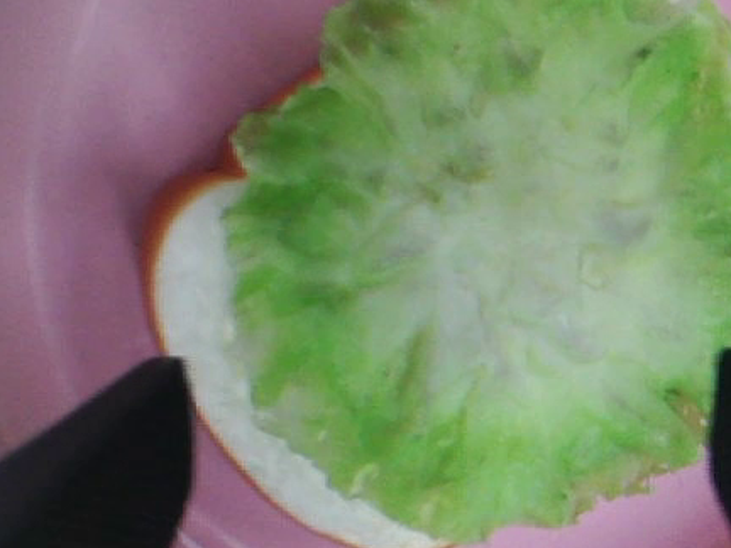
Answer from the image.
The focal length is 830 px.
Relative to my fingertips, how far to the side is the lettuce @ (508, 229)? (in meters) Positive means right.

0.012

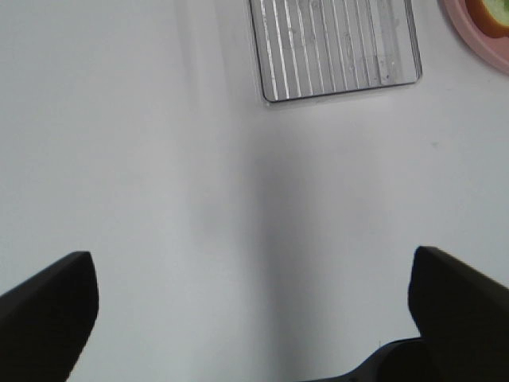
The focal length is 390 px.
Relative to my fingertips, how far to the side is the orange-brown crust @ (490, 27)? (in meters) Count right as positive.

0.218

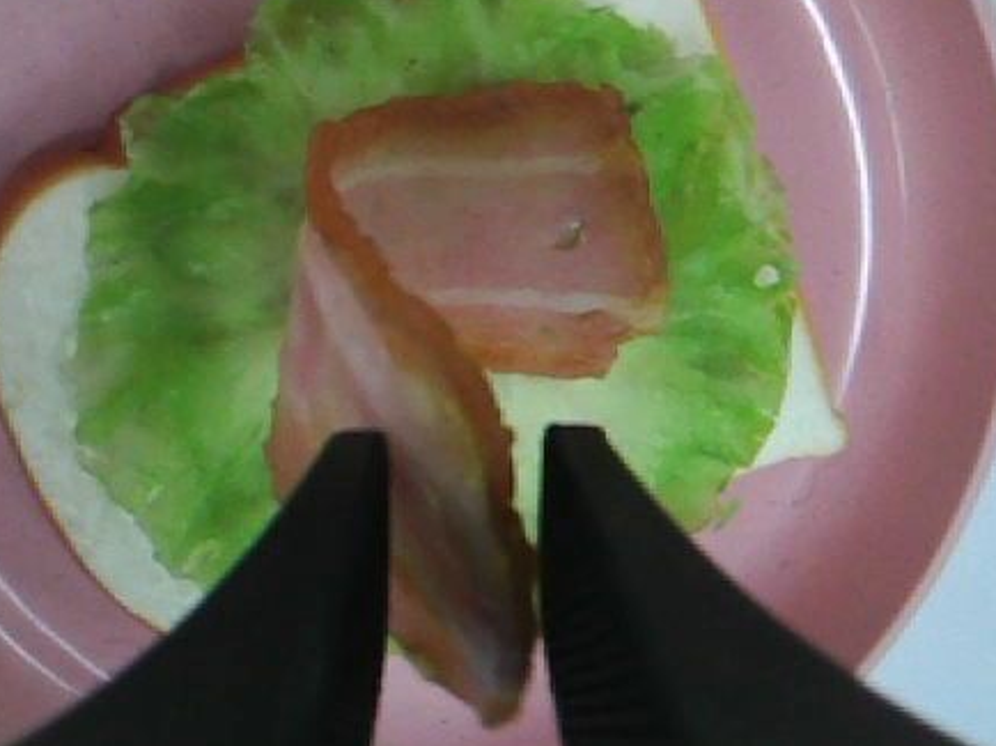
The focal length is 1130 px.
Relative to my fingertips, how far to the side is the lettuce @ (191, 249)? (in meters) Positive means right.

-0.039

